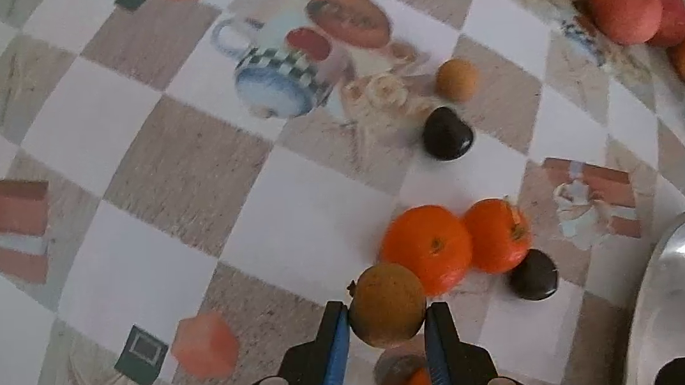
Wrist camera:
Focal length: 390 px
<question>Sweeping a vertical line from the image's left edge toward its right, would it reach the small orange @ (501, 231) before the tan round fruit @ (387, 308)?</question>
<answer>No</answer>
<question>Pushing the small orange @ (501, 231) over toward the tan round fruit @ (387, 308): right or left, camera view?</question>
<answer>Left</answer>
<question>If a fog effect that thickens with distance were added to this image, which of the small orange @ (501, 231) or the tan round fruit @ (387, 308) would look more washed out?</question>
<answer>The small orange</answer>
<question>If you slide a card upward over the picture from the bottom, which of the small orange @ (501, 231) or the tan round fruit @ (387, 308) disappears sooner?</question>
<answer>The tan round fruit</answer>
